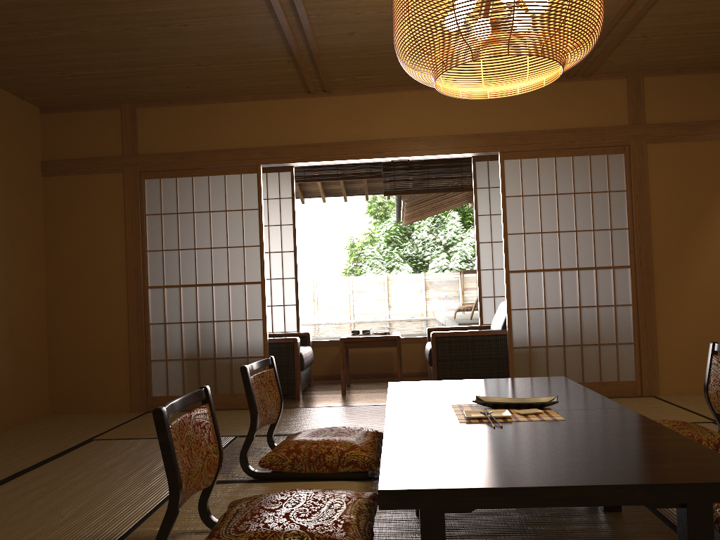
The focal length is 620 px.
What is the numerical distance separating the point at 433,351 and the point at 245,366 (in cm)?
250

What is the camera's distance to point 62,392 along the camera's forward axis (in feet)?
16.6

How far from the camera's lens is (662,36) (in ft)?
13.6

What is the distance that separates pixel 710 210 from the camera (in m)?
4.76

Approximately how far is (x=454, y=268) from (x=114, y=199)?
40.5ft

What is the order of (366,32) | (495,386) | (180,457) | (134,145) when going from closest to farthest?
(180,457) < (495,386) < (366,32) < (134,145)

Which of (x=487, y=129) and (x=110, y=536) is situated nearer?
(x=110, y=536)

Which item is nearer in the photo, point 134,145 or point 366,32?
point 366,32

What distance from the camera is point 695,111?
4786 millimetres

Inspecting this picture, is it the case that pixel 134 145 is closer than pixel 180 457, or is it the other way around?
pixel 180 457

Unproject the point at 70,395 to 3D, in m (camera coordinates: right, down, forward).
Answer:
(-2.34, 0.91, 5.04)

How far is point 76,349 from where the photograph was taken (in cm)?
505

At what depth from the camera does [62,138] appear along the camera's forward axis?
5.09m

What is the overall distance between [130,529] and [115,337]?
289 cm

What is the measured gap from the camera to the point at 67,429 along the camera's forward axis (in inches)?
173

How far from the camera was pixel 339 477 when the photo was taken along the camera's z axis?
116 inches

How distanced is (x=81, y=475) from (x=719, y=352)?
4462 millimetres

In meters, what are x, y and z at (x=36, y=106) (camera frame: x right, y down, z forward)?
(-2.81, -1.53, 5.41)

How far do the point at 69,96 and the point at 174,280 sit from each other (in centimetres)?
407

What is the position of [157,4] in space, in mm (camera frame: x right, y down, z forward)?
(-1108, -1523, 3415)

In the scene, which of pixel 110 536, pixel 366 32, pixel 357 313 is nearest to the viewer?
pixel 110 536

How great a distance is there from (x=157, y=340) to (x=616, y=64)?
6.54 metres

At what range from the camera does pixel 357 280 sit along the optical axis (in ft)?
41.7
